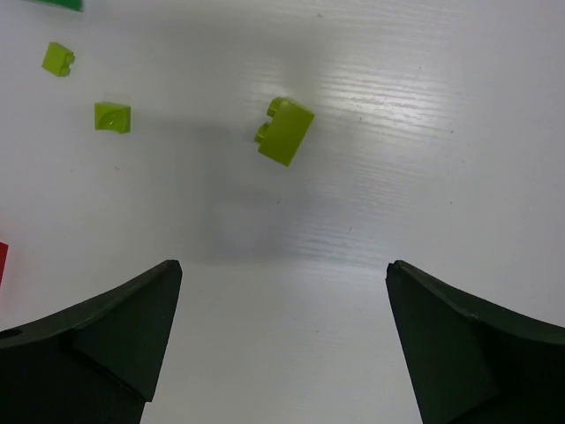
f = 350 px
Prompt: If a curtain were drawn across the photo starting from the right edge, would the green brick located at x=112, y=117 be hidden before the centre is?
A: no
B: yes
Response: A

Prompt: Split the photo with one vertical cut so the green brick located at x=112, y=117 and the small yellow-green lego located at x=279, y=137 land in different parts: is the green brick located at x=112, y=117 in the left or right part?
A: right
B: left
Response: B

